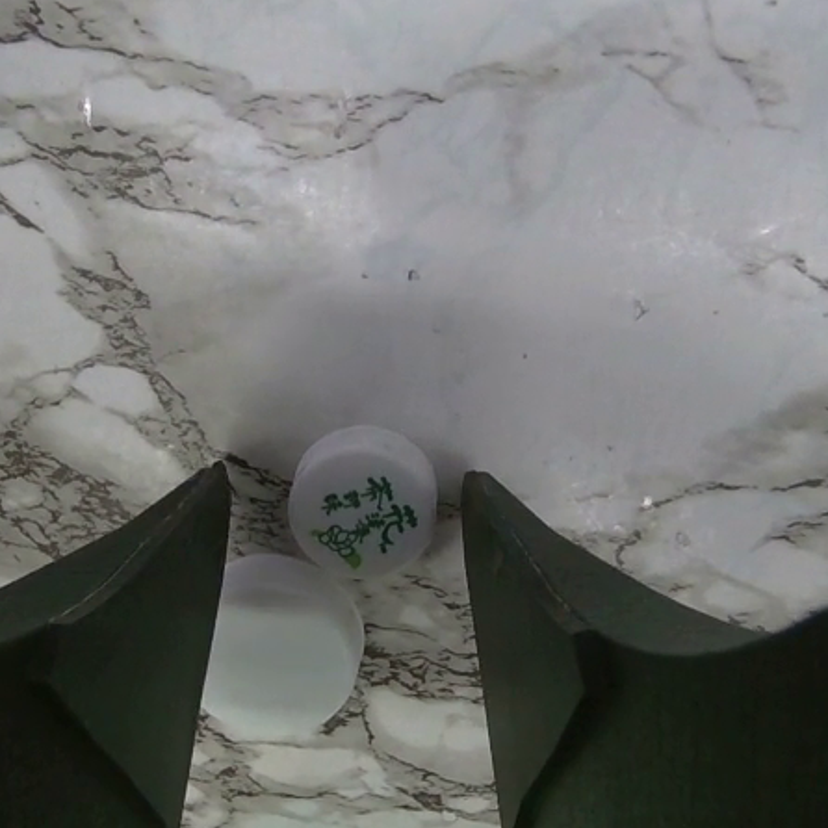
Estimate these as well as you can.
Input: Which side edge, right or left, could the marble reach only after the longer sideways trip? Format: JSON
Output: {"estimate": "left"}
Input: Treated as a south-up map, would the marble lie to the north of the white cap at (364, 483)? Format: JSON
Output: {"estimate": "no"}
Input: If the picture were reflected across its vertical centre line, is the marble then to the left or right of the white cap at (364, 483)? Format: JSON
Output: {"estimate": "left"}
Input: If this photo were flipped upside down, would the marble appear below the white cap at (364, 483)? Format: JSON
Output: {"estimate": "yes"}
